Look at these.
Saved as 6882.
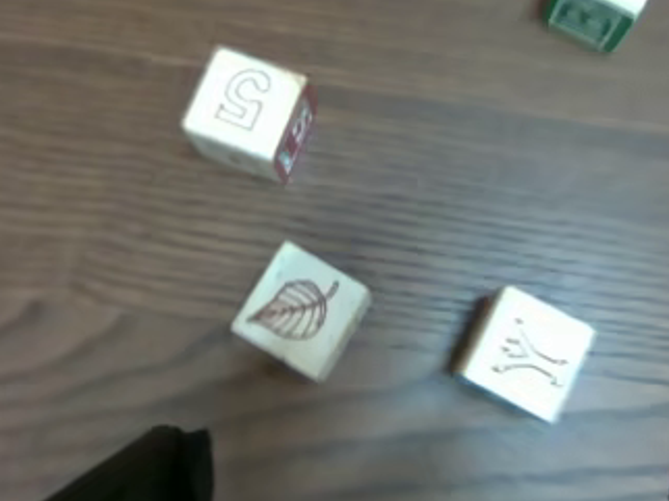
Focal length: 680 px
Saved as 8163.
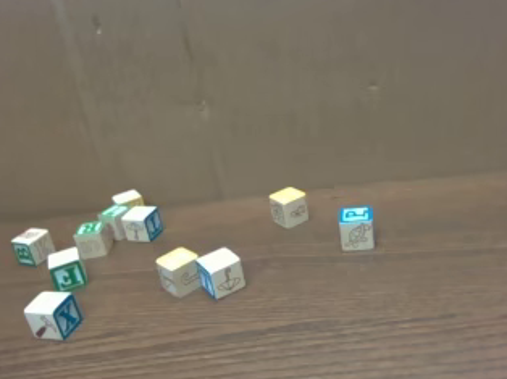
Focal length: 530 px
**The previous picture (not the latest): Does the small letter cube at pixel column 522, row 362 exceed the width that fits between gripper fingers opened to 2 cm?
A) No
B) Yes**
B

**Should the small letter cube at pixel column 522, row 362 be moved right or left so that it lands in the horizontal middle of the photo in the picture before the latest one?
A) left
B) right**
A

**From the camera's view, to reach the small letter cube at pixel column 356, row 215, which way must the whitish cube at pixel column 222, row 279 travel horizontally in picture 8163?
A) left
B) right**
B

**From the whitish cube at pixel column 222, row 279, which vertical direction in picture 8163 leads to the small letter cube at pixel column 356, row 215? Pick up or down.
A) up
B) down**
A

